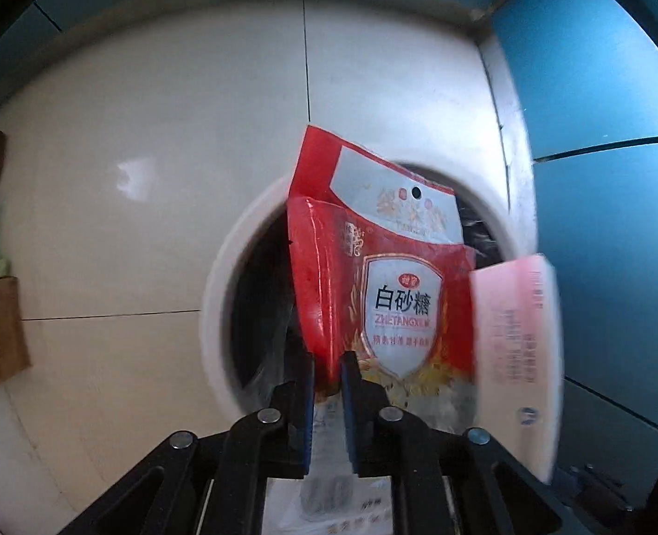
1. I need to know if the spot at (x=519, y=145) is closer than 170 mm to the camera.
nope
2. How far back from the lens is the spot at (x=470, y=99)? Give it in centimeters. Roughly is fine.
43
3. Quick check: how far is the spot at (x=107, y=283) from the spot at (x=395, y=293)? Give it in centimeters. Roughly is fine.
41
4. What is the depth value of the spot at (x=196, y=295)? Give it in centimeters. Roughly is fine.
36
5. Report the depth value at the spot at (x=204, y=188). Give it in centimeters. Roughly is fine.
35
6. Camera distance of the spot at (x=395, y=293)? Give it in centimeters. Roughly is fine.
16
